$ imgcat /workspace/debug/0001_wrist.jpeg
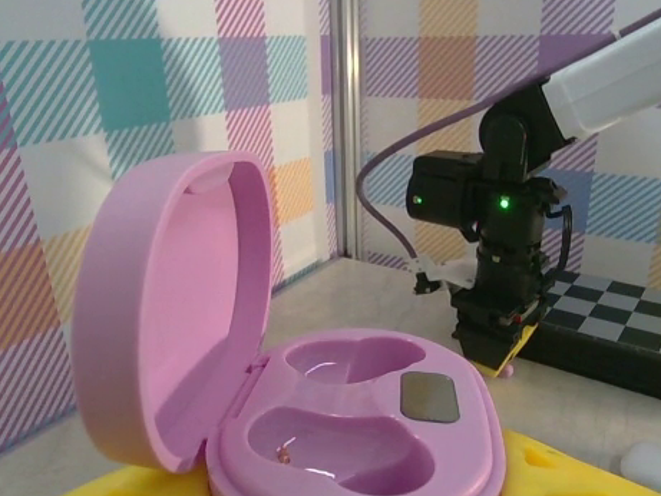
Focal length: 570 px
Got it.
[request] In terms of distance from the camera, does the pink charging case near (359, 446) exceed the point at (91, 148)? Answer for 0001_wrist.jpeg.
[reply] No.
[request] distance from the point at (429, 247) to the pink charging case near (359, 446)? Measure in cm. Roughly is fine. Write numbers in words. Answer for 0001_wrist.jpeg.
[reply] Eighty-six centimetres.
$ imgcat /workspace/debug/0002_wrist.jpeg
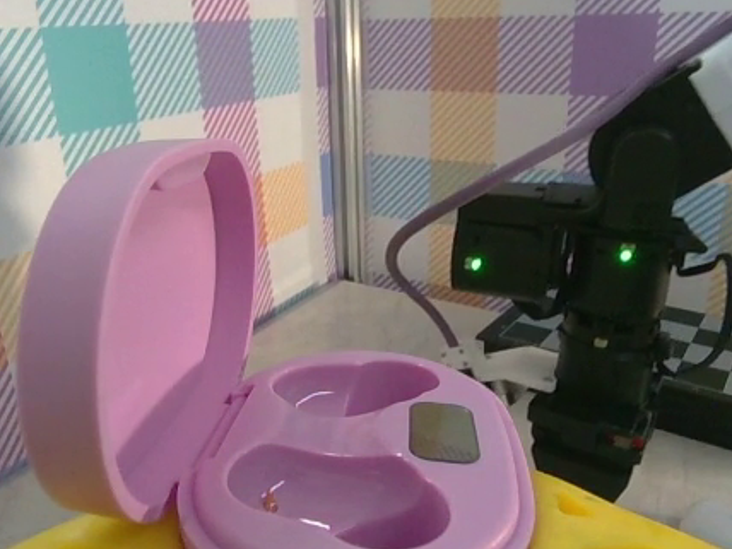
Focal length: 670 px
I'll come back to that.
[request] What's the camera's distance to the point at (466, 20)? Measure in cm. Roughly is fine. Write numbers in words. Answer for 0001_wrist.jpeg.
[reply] Seventy-eight centimetres.
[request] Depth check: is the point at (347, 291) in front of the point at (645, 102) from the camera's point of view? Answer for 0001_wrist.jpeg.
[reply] No.
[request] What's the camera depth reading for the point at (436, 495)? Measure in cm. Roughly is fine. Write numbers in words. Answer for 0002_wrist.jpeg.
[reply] Eight centimetres.
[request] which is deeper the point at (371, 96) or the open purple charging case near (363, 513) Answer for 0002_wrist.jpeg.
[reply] The point at (371, 96).
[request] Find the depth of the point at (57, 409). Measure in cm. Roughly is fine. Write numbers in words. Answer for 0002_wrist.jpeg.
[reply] Seven centimetres.
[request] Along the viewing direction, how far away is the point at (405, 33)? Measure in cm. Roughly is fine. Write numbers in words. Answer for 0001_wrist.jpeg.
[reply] Eighty-four centimetres.
